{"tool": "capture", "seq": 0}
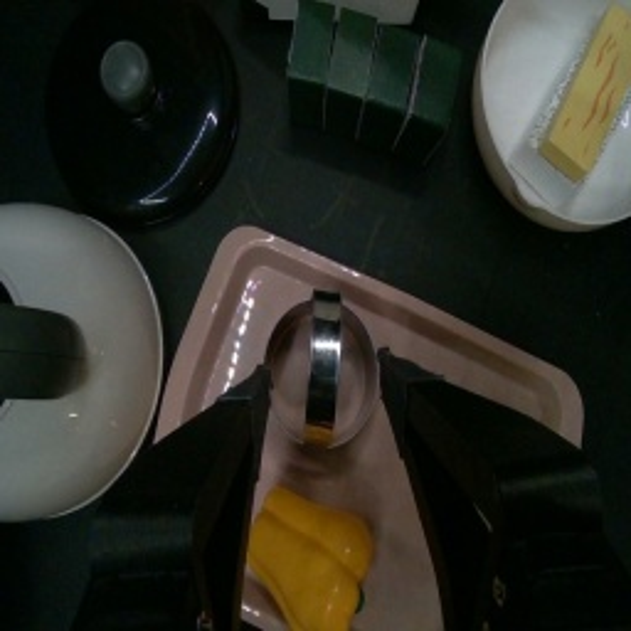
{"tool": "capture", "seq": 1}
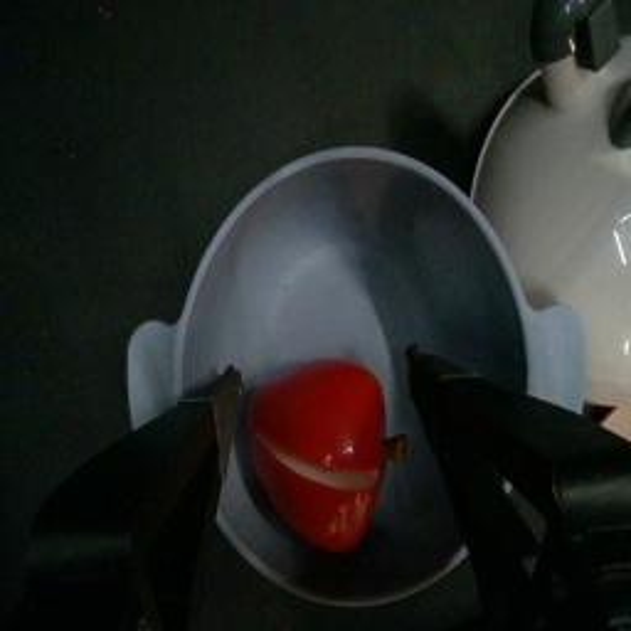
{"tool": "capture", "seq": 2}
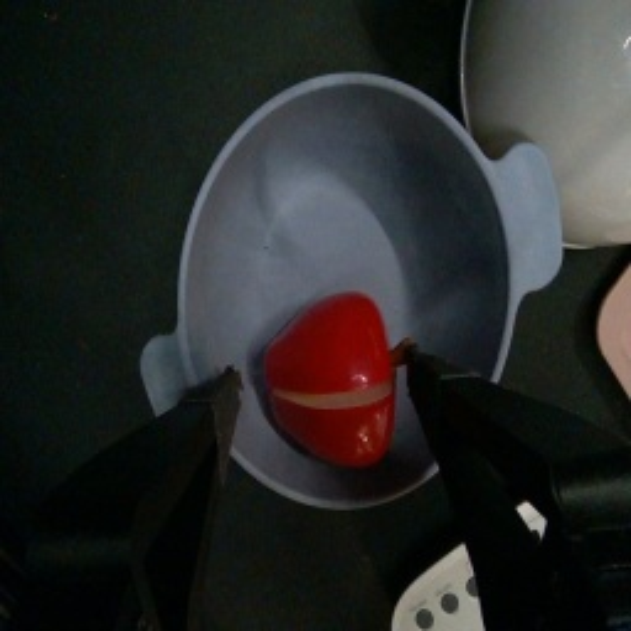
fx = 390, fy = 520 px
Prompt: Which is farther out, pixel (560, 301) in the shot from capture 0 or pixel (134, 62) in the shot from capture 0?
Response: pixel (560, 301) in the shot from capture 0

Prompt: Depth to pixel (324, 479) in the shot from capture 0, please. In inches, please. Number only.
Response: 8.2

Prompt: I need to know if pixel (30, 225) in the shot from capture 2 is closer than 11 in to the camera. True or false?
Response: True

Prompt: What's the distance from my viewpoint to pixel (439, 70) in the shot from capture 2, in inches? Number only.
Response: 6.9

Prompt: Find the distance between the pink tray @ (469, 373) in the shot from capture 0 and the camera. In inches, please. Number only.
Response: 8.3

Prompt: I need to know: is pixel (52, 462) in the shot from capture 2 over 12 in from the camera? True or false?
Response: False

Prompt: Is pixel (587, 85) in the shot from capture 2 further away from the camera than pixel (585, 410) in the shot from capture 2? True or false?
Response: False

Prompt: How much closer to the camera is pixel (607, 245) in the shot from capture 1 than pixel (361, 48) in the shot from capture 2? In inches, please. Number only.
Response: 1.7

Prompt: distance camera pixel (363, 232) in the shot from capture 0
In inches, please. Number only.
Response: 8.5

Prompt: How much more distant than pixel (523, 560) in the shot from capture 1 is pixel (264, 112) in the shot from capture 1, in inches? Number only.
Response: 3.3

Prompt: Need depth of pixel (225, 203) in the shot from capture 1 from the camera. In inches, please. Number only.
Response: 7.4

